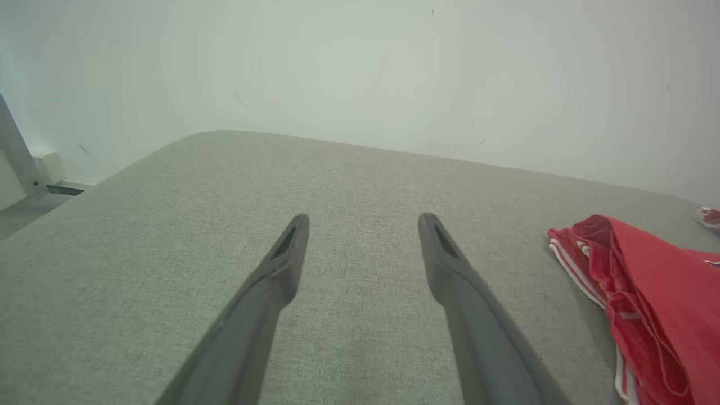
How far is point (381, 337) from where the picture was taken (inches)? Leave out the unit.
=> 7.7
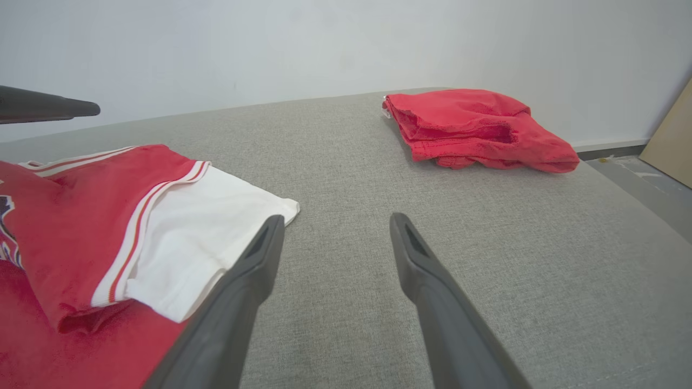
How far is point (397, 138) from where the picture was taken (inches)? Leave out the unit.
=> 12.2
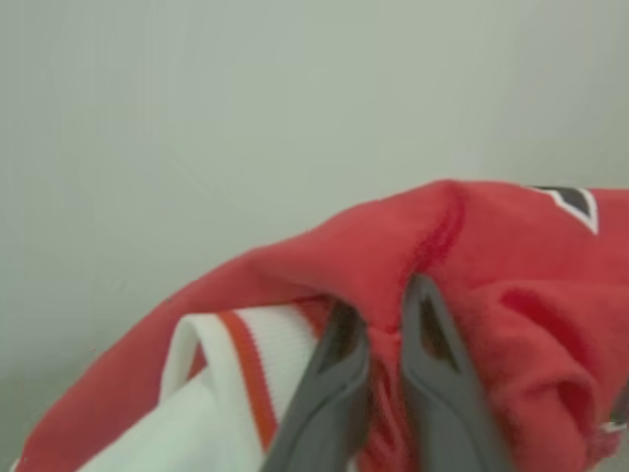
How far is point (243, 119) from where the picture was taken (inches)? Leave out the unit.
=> 22.8
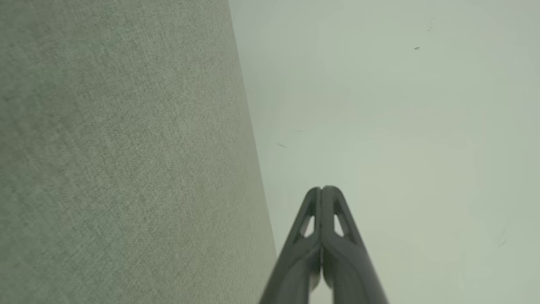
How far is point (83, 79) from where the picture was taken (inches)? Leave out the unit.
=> 7.0
